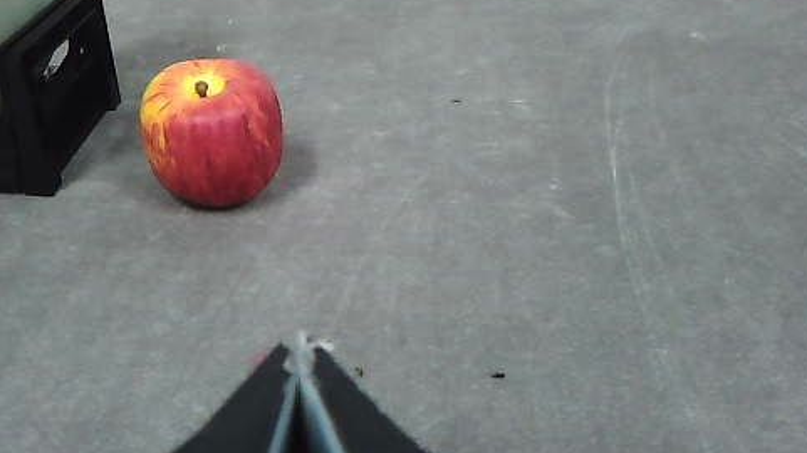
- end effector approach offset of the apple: 22.8 centimetres
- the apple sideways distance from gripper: left by 4.4 centimetres
